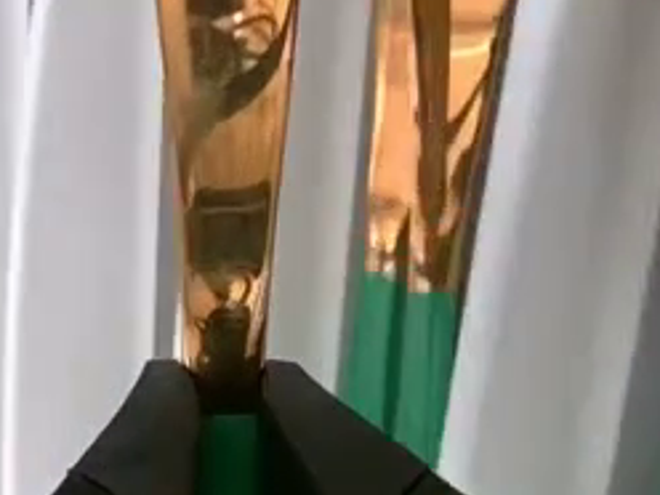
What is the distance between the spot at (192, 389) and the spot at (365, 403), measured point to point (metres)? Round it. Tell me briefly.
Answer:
The distance separating the spot at (192, 389) and the spot at (365, 403) is roughly 0.10m.
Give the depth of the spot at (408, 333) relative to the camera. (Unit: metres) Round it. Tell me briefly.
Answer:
The camera sees the spot at (408, 333) at a depth of 0.18m.
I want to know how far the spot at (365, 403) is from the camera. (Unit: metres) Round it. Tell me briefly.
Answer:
From the viewpoint of this photo, the spot at (365, 403) is 0.19m away.
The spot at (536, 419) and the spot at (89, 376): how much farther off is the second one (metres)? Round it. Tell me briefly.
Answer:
The extra depth of the spot at (89, 376) over the spot at (536, 419) is 0.07m.
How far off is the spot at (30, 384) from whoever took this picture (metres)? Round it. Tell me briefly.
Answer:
The range from the camera to the spot at (30, 384) is 0.22m.
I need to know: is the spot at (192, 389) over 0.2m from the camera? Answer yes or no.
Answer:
no
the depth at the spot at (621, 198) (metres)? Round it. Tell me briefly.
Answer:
The z-distance from the camera to the spot at (621, 198) is 0.15m.
